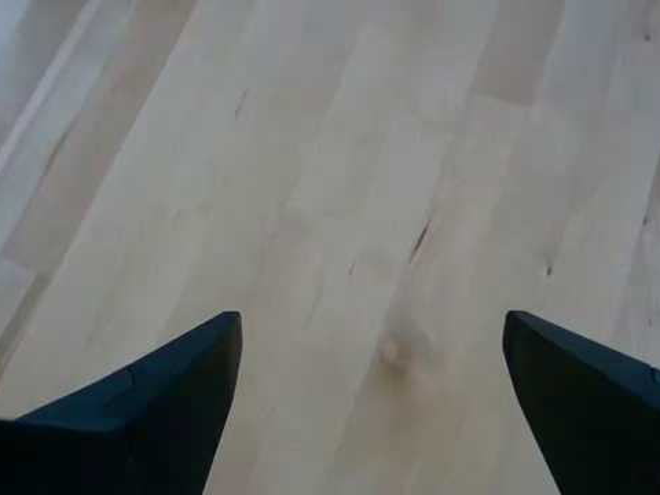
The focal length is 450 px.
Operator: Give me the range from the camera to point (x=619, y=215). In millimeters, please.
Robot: 305 mm
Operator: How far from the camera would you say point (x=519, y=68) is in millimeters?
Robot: 335 mm
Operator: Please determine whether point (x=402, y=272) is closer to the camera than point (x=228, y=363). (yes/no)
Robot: No
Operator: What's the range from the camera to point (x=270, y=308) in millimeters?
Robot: 306 mm
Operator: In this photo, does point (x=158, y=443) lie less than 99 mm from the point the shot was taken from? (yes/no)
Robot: Yes
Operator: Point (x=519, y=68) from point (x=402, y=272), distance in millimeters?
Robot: 181 mm
